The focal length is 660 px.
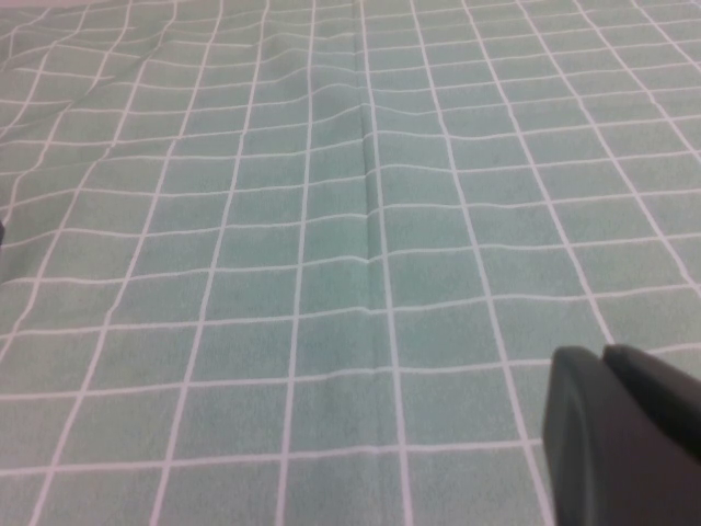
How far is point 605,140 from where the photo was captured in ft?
1.326

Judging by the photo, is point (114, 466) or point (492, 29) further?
point (492, 29)

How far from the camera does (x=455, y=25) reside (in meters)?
0.561

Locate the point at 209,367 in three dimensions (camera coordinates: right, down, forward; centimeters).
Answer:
(-6.0, 4.5, 30.4)

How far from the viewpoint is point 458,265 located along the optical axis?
13.08 inches

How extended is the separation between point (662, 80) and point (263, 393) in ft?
1.158

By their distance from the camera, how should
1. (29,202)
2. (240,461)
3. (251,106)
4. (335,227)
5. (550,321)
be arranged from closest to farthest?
(240,461)
(550,321)
(335,227)
(29,202)
(251,106)

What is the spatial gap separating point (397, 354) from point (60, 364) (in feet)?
0.525

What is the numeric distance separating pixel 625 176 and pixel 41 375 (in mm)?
322

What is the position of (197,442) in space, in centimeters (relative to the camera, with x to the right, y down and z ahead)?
(-5.9, 7.0, 27.2)

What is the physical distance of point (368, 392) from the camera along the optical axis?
28.1cm

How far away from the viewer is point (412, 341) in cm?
29.7

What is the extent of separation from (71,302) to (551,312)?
0.790ft

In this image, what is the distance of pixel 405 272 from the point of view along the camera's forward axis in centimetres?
33.4

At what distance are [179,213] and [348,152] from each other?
0.114m

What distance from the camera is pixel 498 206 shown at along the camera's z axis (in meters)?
0.366

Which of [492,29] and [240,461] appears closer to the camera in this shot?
[240,461]

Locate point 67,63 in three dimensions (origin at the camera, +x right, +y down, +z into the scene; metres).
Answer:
(-0.239, -0.181, 0.581)

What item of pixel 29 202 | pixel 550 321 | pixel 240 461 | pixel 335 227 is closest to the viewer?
pixel 240 461

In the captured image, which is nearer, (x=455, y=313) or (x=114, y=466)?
(x=114, y=466)

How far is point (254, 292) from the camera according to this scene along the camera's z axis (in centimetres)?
34.0

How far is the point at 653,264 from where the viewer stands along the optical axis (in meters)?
0.316

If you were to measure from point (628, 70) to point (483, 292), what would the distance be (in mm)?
254
